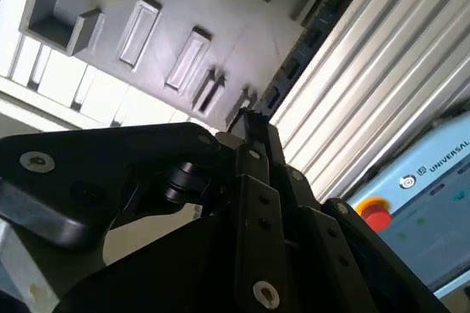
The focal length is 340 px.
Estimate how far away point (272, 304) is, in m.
0.062
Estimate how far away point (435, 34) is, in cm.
31.0
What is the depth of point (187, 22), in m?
0.282
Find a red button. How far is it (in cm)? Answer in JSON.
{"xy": [375, 215], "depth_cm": 34.7}
